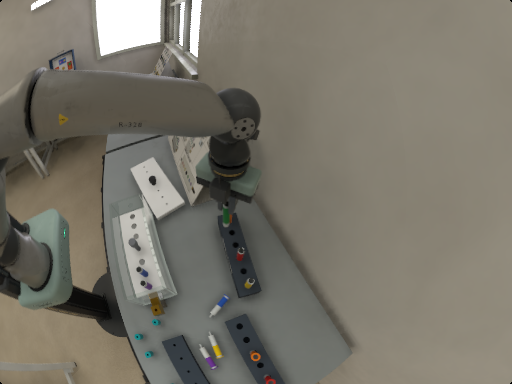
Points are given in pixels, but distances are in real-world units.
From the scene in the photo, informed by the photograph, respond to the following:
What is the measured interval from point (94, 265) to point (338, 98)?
5.762ft

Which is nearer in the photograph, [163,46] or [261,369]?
[261,369]

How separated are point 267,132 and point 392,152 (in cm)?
34.9

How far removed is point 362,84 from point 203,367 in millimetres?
694

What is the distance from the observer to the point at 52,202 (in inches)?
48.07

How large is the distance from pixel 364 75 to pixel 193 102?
0.249m

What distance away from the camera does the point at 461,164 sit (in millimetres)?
137

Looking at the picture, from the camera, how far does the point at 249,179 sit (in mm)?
316

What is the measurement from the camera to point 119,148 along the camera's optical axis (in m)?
0.757

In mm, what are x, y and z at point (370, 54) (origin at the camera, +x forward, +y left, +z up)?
(195, -168, 202)

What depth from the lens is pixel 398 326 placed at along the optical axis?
0.261 metres

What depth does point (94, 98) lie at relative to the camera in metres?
0.113

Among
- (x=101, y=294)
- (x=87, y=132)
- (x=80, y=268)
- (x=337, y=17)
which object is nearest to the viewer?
(x=87, y=132)

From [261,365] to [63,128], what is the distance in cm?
58.7

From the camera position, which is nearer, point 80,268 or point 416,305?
point 416,305

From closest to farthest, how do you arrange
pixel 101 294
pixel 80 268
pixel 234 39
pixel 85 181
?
pixel 234 39
pixel 101 294
pixel 80 268
pixel 85 181

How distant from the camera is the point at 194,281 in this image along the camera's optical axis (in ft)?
1.581

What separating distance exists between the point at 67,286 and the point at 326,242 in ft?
2.482

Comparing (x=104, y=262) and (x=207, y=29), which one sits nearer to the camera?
(x=207, y=29)

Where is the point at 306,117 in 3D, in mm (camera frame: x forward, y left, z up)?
(368, -105, 154)

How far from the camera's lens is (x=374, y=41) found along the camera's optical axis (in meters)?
0.178

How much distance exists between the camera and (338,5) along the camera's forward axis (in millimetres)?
187

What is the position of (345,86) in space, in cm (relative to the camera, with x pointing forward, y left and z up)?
(26.0, -14.8, 17.4)
